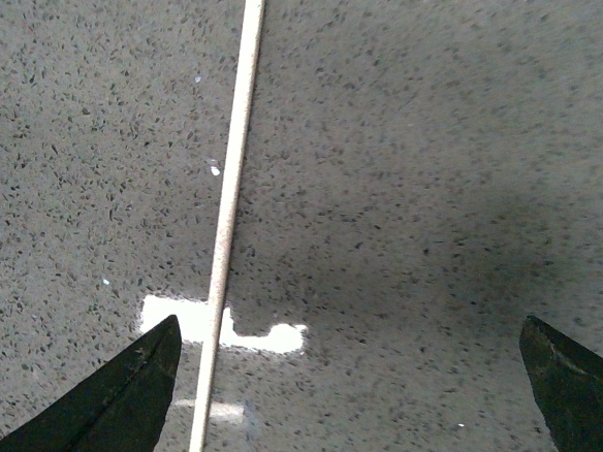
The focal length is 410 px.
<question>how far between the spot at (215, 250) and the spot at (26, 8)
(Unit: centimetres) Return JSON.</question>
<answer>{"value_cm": 13.4}</answer>
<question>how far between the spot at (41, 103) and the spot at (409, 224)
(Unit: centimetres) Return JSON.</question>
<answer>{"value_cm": 16.8}</answer>
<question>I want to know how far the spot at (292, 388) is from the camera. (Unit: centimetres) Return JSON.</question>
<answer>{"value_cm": 17.7}</answer>
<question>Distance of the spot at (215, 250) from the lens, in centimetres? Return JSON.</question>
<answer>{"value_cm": 17.4}</answer>
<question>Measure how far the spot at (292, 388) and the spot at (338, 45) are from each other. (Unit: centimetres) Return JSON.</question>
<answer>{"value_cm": 14.7}</answer>
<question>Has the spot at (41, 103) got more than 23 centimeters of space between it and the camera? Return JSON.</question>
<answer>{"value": false}</answer>
